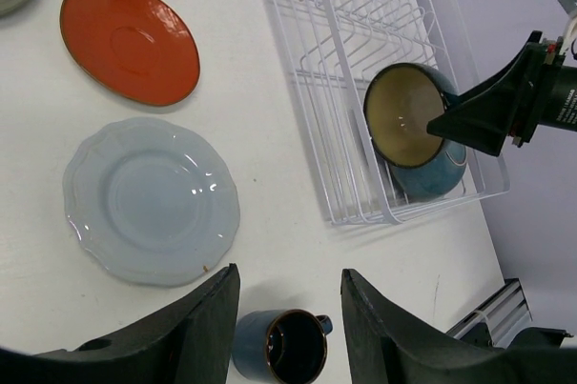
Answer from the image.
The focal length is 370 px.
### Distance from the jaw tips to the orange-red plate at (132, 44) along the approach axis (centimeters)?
26.8 cm more.

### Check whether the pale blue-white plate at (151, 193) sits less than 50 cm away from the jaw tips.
yep

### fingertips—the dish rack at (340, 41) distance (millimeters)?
Around 313 mm, I'd say.

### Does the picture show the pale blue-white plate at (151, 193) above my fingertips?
Yep.

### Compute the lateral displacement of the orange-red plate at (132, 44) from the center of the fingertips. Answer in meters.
Around 0.157 m left.

